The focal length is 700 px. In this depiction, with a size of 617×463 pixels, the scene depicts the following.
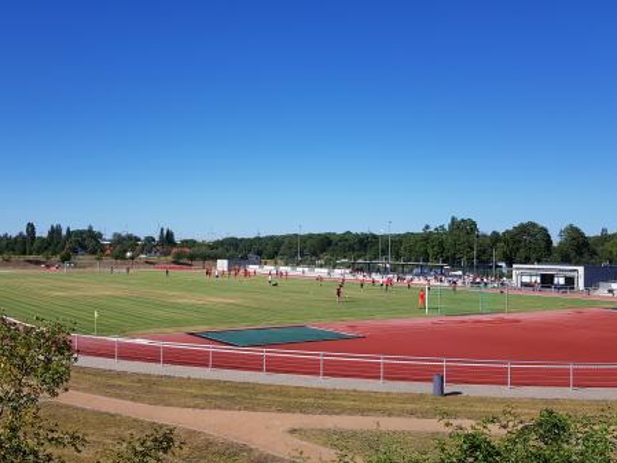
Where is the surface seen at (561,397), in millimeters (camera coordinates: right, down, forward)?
(8619, 5680, 24163)

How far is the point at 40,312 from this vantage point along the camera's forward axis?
48.7 metres

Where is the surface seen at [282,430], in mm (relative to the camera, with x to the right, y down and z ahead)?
(-701, 5319, 18534)

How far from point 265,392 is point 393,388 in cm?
464

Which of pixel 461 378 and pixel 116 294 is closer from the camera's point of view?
pixel 461 378

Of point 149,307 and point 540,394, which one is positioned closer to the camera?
point 540,394

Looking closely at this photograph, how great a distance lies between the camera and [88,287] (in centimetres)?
7613

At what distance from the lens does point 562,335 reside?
1711 inches

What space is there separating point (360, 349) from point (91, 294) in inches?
1538

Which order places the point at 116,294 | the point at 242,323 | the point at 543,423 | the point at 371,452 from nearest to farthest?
the point at 543,423 → the point at 371,452 → the point at 242,323 → the point at 116,294

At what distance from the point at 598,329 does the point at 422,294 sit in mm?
16456

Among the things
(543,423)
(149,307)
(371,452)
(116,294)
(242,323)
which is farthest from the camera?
(116,294)

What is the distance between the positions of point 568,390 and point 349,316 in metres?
26.4

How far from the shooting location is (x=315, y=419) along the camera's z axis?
19.8 m

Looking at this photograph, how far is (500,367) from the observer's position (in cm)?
3064

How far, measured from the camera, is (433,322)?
49085mm

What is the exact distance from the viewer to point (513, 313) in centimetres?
5642

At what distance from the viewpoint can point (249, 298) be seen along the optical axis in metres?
65.4

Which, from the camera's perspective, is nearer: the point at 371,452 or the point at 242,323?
the point at 371,452

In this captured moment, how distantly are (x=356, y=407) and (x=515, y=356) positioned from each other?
1559cm

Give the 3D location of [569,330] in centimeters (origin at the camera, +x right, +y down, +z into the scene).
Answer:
(1708, 649, 4641)

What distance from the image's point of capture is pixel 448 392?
80.7 ft

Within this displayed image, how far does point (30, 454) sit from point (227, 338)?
2963 centimetres
